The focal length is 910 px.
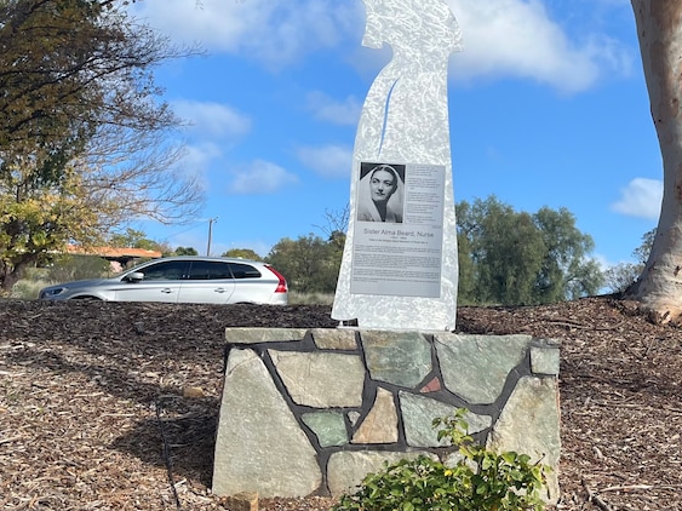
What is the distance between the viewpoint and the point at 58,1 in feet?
57.4

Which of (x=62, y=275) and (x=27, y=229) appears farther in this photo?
(x=62, y=275)

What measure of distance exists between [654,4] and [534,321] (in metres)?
3.61

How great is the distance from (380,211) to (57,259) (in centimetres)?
2674

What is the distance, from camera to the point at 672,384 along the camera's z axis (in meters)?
7.52

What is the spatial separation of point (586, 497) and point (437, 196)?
2034mm

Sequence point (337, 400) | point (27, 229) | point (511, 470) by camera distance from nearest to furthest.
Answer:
1. point (511, 470)
2. point (337, 400)
3. point (27, 229)

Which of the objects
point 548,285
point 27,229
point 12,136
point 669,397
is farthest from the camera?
point 548,285

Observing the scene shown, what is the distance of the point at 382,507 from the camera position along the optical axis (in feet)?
14.2

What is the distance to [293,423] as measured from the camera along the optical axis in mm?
5313

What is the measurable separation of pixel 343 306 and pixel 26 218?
77.9ft

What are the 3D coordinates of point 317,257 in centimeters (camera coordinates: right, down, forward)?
(-74, 5, 2961)

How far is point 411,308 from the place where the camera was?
568 cm

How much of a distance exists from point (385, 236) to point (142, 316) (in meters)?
4.28

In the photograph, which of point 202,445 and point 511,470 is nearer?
point 511,470

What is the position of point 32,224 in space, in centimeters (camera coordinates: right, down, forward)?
(-929, -94, 2788)

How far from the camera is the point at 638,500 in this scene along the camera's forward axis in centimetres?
543

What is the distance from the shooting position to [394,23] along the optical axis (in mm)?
6058

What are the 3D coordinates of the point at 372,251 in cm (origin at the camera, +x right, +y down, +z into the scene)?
(20, -3, 576)

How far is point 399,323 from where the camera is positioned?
5.67m

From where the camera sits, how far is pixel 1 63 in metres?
16.5

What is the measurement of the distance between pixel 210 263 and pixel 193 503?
11.2m

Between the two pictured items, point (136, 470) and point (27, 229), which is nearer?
point (136, 470)
